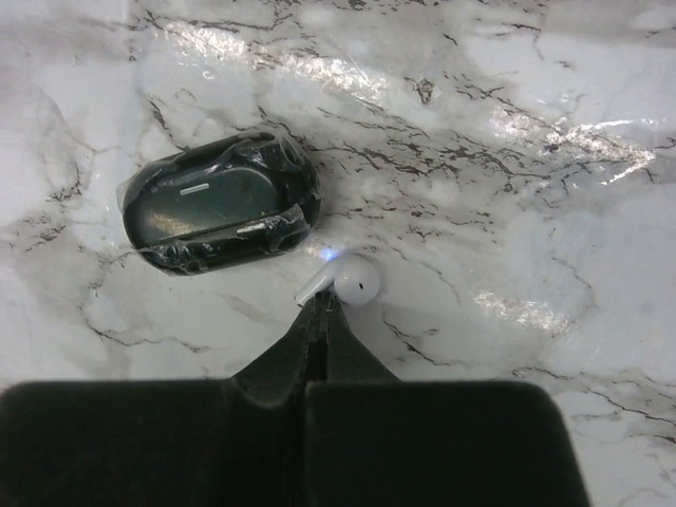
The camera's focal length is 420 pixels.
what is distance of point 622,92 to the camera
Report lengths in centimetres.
Point 622,92 lies at roughly 11.8 centimetres from the camera.
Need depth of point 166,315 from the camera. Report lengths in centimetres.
In camera coordinates, point 166,315 has a depth of 16.6 centimetres.
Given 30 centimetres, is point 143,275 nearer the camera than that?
Yes
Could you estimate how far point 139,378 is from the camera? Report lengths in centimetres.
In camera coordinates, point 139,378 has a depth of 17.8 centimetres.
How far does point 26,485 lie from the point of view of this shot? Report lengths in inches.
In camera coordinates, point 26,485 has a depth of 1.2 inches.
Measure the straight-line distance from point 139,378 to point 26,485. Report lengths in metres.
The distance of point 139,378 from point 26,485 is about 0.166 metres.
